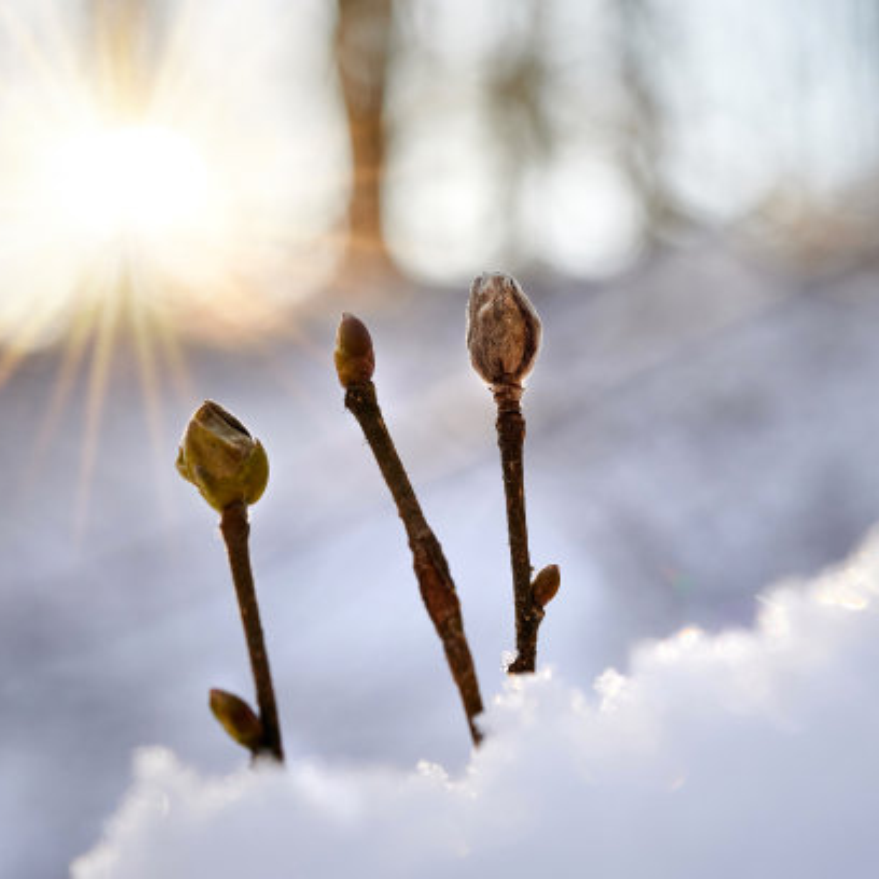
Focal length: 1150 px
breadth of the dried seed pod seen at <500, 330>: 0.8 cm.
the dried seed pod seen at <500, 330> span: 1.3 cm.
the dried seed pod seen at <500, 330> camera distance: 13.2 cm.
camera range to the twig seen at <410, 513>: 12.8 cm.
